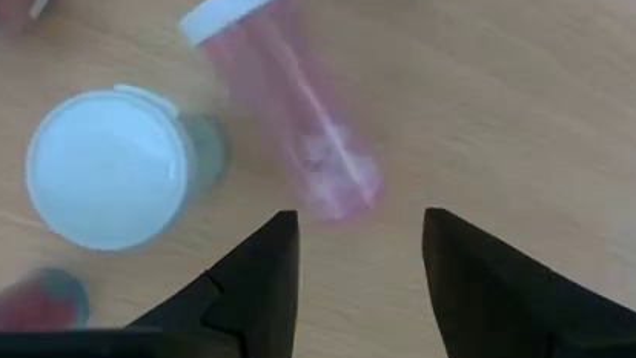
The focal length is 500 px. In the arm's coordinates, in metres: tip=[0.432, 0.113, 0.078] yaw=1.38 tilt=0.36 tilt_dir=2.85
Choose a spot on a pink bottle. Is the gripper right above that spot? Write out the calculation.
Pink bottle: pixel (318, 146)
Spot straight below the gripper: (346, 214)
Offset right in the picture ≈ -0.008 m
Offset up in the picture ≈ 0.019 m
Picture right, in the arm's axes = (cos(yaw), sin(yaw)) = (cos(1.38), sin(1.38)) = (0.190, 0.982)
Picture up, in the arm's axes = (-sin(yaw), cos(yaw)) = (-0.982, 0.190)
Move = offset right * picture right + offset up * picture up = -0.008 * (0.190, 0.982) + 0.019 * (-0.982, 0.190) = (-0.020, -0.004) m
New position = tip + move = (0.432, 0.113) + (-0.020, -0.004) = (0.412, 0.109) m
Length of the move = sqrt((-0.020)^2 + (-0.004)^2) = 0.02040 m
Lined up (within 0.02 m)? 0.02040 >= 0.02, so no
